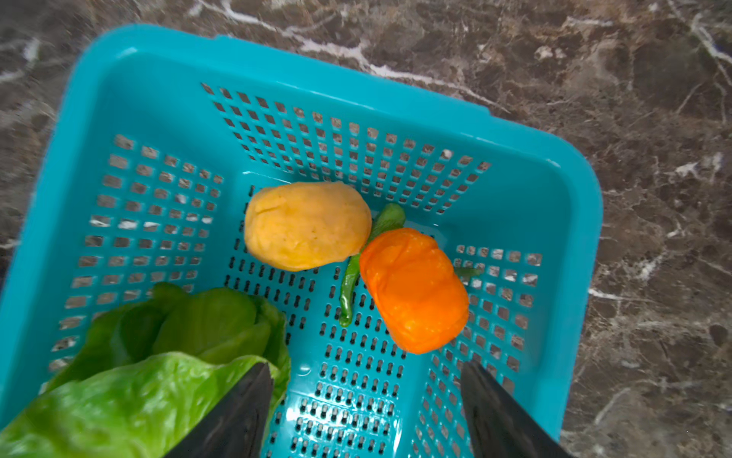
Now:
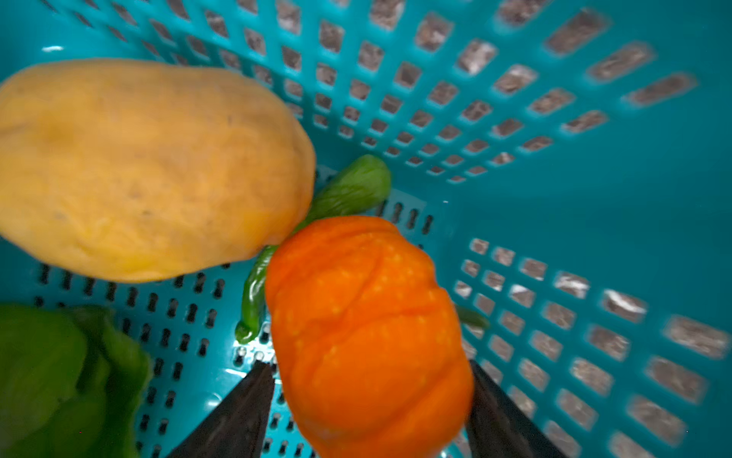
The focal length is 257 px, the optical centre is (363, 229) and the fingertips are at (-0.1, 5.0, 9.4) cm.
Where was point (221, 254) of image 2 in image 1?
[336, 255]
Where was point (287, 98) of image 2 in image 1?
[349, 181]
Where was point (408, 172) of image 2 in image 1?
[413, 211]
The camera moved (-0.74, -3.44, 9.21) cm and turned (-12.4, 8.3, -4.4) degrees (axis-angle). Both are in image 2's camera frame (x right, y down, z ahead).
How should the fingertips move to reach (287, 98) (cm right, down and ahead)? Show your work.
In image 1: (349, 181)
Lens distortion: small
With the camera's turn undone = (349, 181) rotated by (12.4, -8.3, 4.4) degrees = (315, 116)
Parallax in x = 315 - 287 = 28 px
Pixels from centre = 315 - 363 = -48 px
Depth = (focal length * move right - pixels from centre * move ahead) / parallax = (257 * (-0.74) - (-48) * 9.21) / 28 = (-190.18 - (-442.08)) / 28 = 251.9 / 28 = 9.0 cm
Right of the camera: about -2.7 cm
Down from the camera: about -4.3 cm
From the fingertips = (right, down, depth) - fingertips = (-2.7, -4.3, 9.0) - (-0.1, 5.0, 9.4) = (-2.6, -9.3, -0.4) cm
Between the fingers? no
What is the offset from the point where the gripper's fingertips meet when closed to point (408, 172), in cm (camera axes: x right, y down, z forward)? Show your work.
In image 1: (413, 211)
Lens distortion: small
With the camera's turn undone = (413, 211) rotated by (12.4, -8.3, 4.4) degrees = (380, 157)
Parallax in x = 380 - 408 = -28 px
Pixels from centre = 380 - 363 = 17 px
Depth = (focal length * move right - pixels from centre * move ahead) / parallax = (257 * (-0.74) - 17 * 9.21) / (-28) = (-190.18 - 156.57) / (-28) = -346.75 / (-28) = 12.4 cm
Right of the camera: about 2.1 cm
Down from the camera: about -2.5 cm
From the fingertips = (right, down, depth) - fingertips = (2.1, -2.5, 12.4) - (-0.1, 5.0, 9.4) = (2.2, -7.5, 3.0) cm
Between the fingers? no
